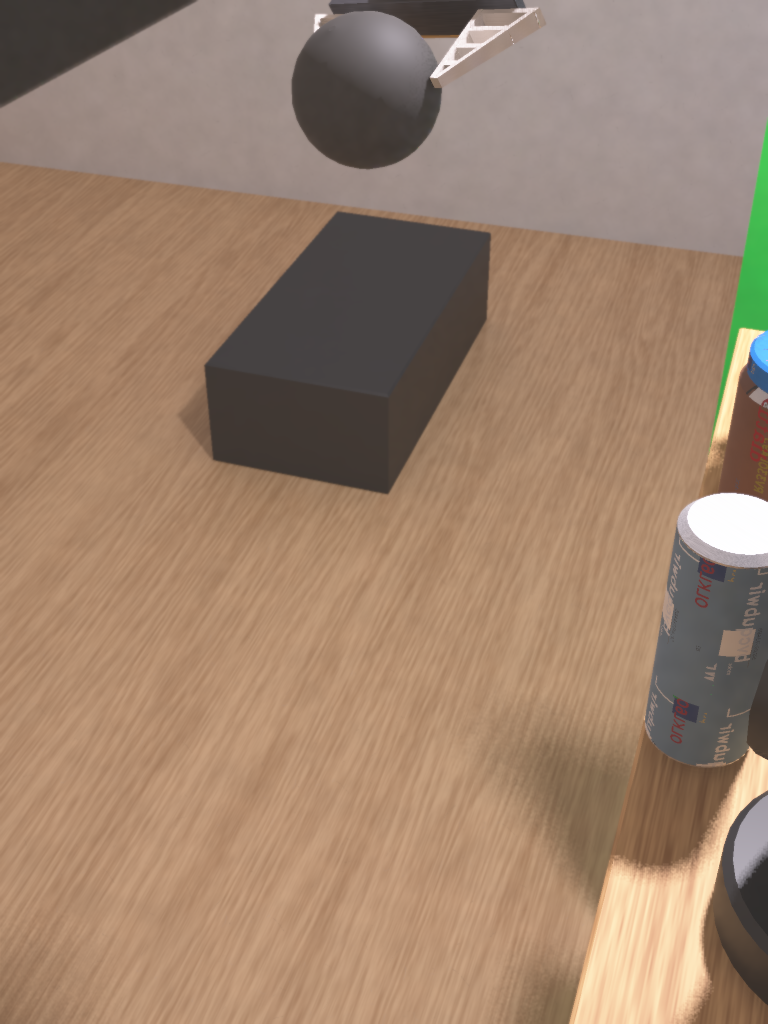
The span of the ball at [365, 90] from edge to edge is 7.2 cm.
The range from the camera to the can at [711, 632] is 59.9 cm.
